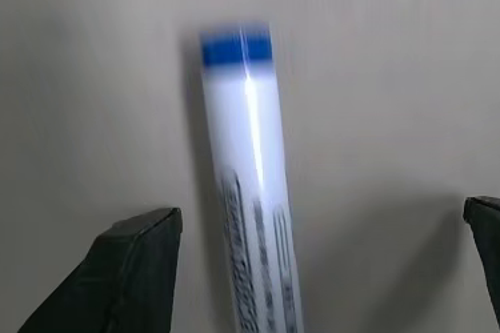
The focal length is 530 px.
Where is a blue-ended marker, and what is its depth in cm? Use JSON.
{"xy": [256, 253], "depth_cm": 10.1}
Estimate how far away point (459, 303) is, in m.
0.113
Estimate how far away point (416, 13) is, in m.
0.102
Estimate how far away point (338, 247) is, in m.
0.111
